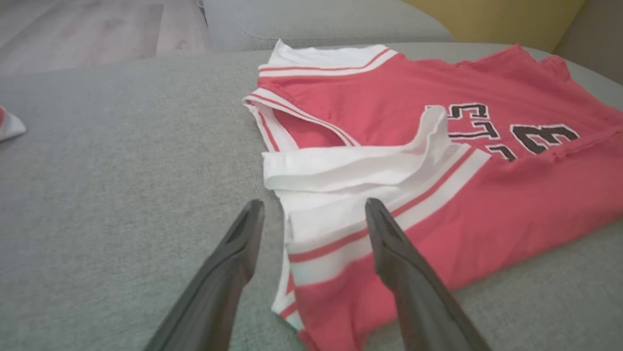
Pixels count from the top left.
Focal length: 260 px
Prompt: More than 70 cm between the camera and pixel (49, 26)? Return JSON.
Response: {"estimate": true}

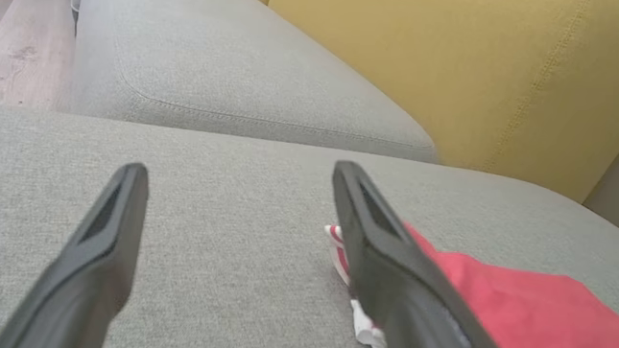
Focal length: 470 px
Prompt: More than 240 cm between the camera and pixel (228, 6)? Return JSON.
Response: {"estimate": false}

